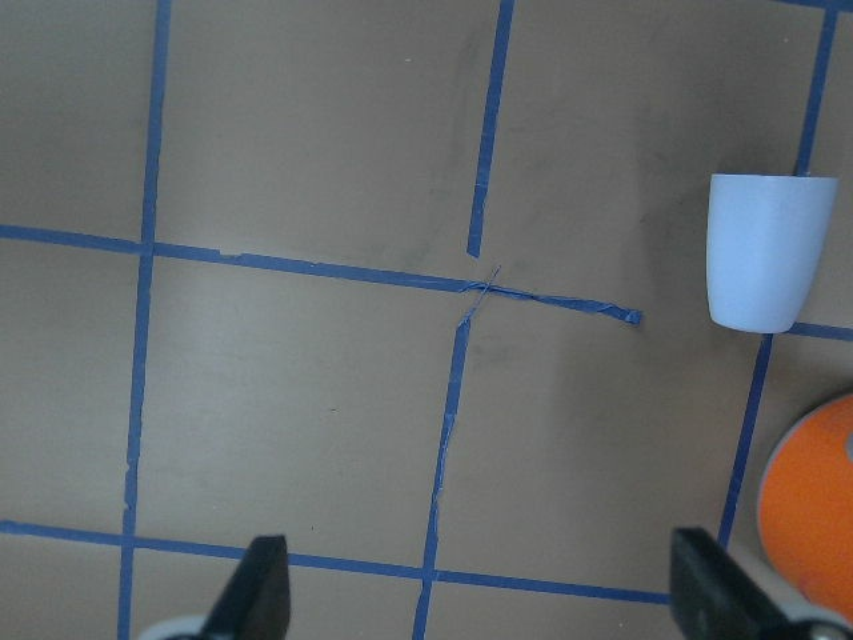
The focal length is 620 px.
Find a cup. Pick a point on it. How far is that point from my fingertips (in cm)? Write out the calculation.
Where the fingertips would meet: at (475, 545), depth ≈ 16.0 cm
Cup: at (768, 220), depth ≈ 40.4 cm
Forward = object depth − fingertip depth = 40.4 − 16.0 = 24.4 cm
Right of the fingertips ≈ 21.0 cm
Down from the fingertips ≈ -12.4 cm
Total distance = √(forward² + right² + down²) = √(24.4² + 21.0² + (-12.4)²) = 34.5 cm
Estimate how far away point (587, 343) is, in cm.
48.1
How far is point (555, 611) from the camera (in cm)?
51.6
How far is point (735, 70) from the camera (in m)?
0.45
